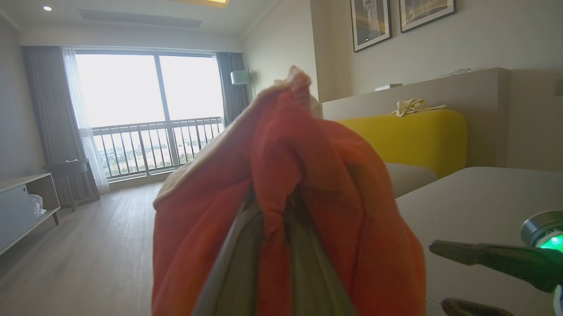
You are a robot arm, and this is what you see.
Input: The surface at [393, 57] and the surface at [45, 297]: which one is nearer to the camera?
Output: The surface at [45, 297]
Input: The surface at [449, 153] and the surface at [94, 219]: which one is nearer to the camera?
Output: The surface at [449, 153]
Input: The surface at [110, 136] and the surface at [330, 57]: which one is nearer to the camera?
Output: The surface at [330, 57]
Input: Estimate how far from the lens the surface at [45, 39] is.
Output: About 7.8 feet
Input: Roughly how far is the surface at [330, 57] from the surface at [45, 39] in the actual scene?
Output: About 11.0 feet
